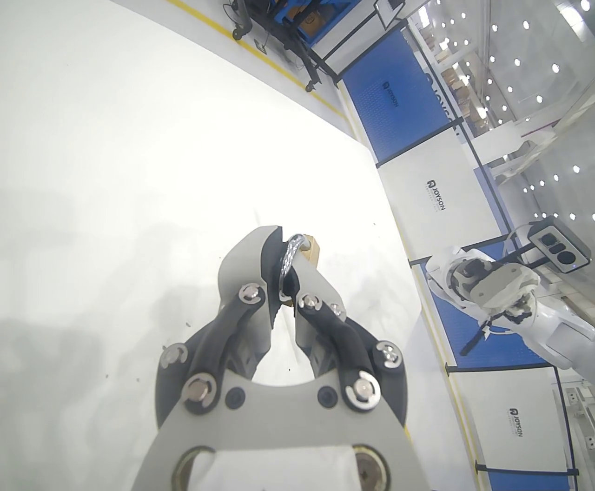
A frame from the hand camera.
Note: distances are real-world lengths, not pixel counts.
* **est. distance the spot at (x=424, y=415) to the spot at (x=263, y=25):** 389 centimetres
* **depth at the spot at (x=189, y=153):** 23 centimetres
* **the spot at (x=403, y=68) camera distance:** 280 centimetres
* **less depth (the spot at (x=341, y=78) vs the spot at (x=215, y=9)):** The spot at (x=215, y=9)
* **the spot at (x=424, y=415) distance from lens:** 201 centimetres
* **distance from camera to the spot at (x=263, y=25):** 186 centimetres
